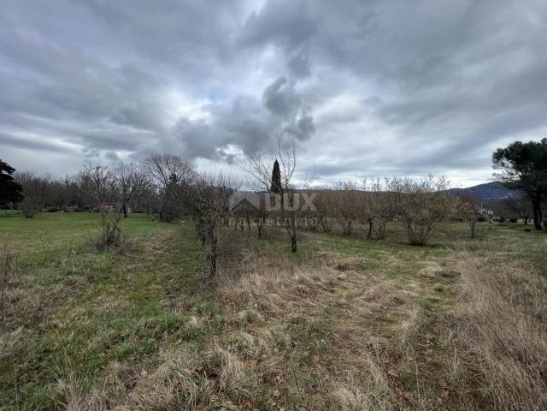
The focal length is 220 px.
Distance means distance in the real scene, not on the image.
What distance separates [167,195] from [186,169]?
901 centimetres

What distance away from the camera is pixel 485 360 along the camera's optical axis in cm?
260

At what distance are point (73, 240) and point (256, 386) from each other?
13163 millimetres

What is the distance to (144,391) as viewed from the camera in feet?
7.58

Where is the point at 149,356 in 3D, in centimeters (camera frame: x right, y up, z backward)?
(-173, -211, -305)

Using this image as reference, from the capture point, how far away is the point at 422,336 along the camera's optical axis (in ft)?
10.7

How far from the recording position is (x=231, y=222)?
17.8 m

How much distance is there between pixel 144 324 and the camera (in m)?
3.78

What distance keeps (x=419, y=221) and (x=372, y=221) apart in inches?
125

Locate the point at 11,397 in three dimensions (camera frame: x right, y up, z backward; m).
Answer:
(-2.89, -2.12, -2.41)

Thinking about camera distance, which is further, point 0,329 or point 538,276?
point 538,276

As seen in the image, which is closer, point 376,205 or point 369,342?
point 369,342

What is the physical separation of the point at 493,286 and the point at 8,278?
11.4 meters

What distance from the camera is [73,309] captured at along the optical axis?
4.42 meters

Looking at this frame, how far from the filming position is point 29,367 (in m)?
2.86

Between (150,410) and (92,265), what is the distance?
647 centimetres

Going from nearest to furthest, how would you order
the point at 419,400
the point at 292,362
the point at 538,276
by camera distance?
the point at 419,400 < the point at 292,362 < the point at 538,276

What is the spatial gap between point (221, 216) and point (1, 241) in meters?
12.0

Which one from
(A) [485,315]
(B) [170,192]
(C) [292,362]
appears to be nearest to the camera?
(C) [292,362]

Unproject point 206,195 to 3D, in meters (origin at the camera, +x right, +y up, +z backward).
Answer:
(-2.62, 0.38, -8.53)

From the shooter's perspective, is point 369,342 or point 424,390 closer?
point 424,390

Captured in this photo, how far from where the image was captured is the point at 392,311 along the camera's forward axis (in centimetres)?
418

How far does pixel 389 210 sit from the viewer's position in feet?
48.8
